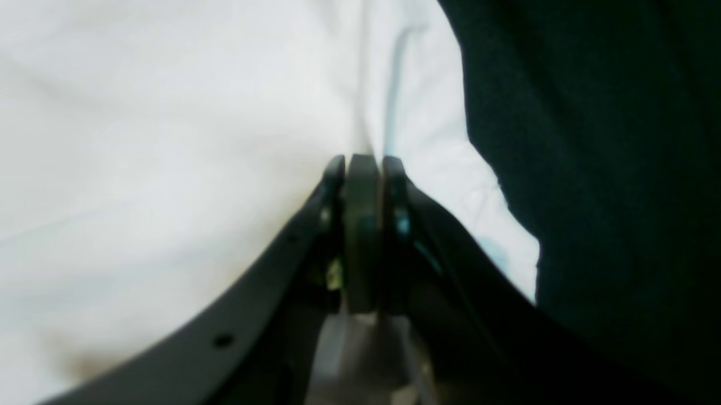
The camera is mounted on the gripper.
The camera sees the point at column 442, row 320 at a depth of 0.074 m.
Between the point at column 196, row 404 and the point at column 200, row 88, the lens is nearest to the point at column 196, row 404.
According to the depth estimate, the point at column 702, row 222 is 0.122 m from the camera.
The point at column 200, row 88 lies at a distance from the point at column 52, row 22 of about 0.056 m.
